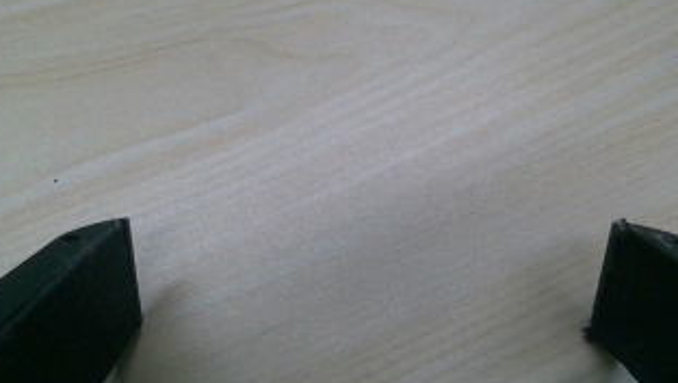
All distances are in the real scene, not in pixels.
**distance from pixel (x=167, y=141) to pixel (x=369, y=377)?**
Somewhere around 74 mm.

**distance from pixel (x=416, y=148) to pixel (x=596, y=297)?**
Somewhere around 51 mm.

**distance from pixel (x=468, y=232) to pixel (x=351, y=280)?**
Somewhere around 29 mm.

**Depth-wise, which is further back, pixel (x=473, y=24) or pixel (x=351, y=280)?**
Pixel (x=473, y=24) is further away.

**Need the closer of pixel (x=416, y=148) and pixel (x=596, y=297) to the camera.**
That's pixel (x=596, y=297).

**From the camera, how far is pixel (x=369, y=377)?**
Depth: 91 mm.

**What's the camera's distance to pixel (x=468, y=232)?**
Somewhere near 107 mm.

